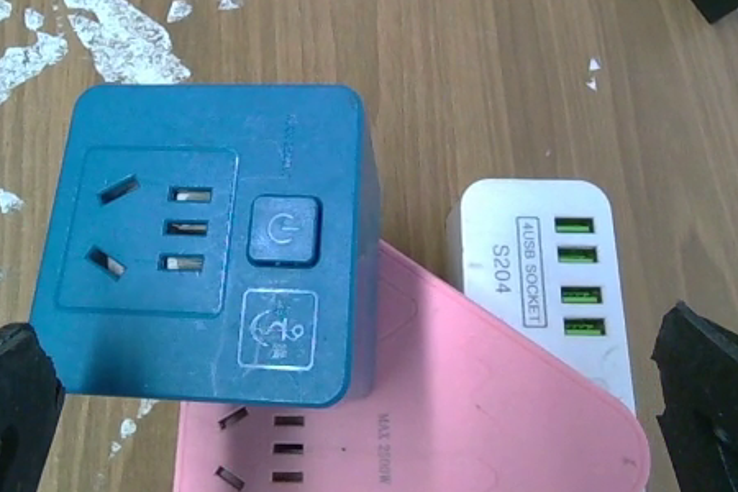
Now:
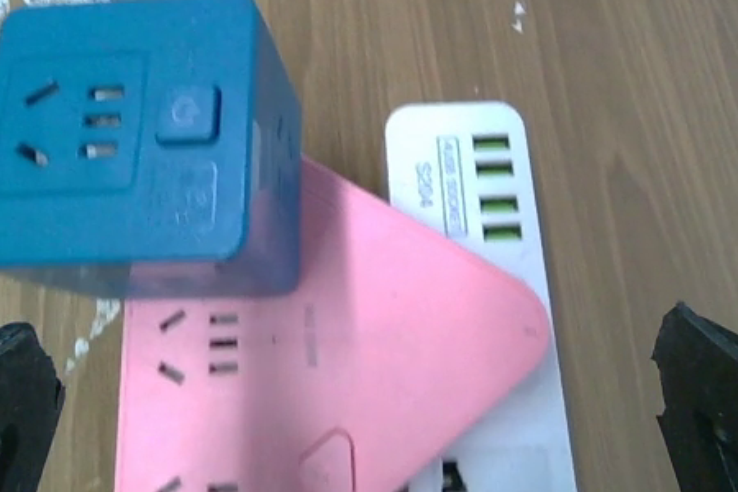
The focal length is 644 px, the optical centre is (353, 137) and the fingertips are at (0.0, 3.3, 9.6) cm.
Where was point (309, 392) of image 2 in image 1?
out of view
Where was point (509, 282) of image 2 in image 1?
[606, 403]
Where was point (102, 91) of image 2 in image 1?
[186, 193]
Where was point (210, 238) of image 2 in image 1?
[308, 382]
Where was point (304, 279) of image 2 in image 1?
[378, 383]
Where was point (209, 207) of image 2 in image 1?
[307, 345]
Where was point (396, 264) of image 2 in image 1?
[480, 373]
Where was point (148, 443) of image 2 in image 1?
out of view
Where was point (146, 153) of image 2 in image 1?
[236, 272]
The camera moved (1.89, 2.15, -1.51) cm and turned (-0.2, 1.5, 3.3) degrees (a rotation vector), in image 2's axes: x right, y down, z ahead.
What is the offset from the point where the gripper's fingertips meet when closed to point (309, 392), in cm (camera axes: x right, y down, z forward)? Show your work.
In image 1: out of view, so can't triangulate
Depth by eye ≈ 16.5 cm
Right of the camera = (x − centre x) × depth ÷ focal length = (309 − 353) × 16.5 ÷ 644 = -1.1 cm
Down from the camera = (y − centre y) × depth ÷ focal length = (392 − 137) × 16.5 ÷ 644 = 6.5 cm
From the fingertips = (right, down, depth) − fingertips = (-1.1, 6.5, 16.5) − (0.0, 3.3, 9.6) = (-1.1, 3.2, 6.9) cm
Is that point where the fingertips would close? no
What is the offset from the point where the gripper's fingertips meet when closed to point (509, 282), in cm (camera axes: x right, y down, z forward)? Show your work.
In image 1: (606, 403)
Lens distortion: small
Corrected for the turn = (606, 403) rotated by (0.2, -1.5, -3.3) degrees = (601, 383)
Shift in y = 383 − 282 = 101 px
Pixels from centre = 383 − 137 = 246 px
Depth = (focal length × move down − pixels from centre × move ahead) ÷ shift = (644 × 2.15 − 246 × (-1.51)) ÷ 101 = (1384.6 − (-371.46)) ÷ 101 = 1756.06 ÷ 101 = 17.4 cm
Right of the camera = (x − centre x) × depth ÷ focal length = (509 − 353) × 17.4 ÷ 644 = 4.2 cm
Down from the camera = (y − centre y) × depth ÷ focal length = (282 − 137) × 17.4 ÷ 644 = 3.9 cm
From the fingertips = (right, down, depth) − fingertips = (4.2, 3.9, 17.4) − (0.0, 3.3, 9.6) = (4.2, 0.6, 7.8) cm
Is that point where the fingertips would close? no
